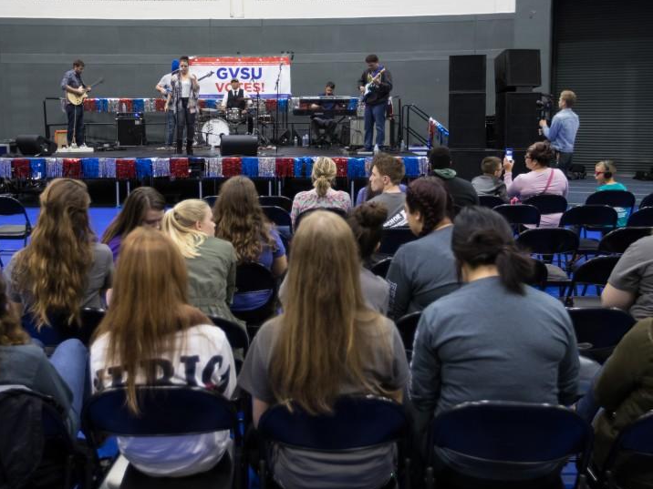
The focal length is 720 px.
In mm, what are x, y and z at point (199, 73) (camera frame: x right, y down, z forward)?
(-2841, -3828, 16029)

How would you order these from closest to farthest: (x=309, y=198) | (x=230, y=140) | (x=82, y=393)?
(x=82, y=393) → (x=309, y=198) → (x=230, y=140)

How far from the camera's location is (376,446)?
2171 mm

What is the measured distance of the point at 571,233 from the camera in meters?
5.23

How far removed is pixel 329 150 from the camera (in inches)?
525

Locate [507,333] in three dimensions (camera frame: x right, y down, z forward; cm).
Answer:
(53, 26, 210)

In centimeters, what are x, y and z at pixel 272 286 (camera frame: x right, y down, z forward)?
(-31, 24, 405)

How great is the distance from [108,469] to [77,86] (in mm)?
12008

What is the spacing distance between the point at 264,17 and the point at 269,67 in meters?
1.69

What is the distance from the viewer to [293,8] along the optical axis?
658 inches

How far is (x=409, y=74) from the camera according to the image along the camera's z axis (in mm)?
16706

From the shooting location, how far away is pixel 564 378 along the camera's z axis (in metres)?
2.29

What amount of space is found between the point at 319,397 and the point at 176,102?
1071 centimetres

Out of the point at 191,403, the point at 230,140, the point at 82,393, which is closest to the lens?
the point at 191,403

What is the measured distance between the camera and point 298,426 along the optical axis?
209 centimetres

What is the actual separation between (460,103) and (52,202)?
874 centimetres

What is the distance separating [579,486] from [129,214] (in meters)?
2.69

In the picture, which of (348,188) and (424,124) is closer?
(348,188)

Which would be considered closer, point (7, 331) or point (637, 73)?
point (7, 331)

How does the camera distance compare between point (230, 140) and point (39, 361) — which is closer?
point (39, 361)

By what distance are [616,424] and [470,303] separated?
0.66 meters

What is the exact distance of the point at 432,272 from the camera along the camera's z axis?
3162 mm

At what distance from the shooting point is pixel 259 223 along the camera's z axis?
13.4 feet
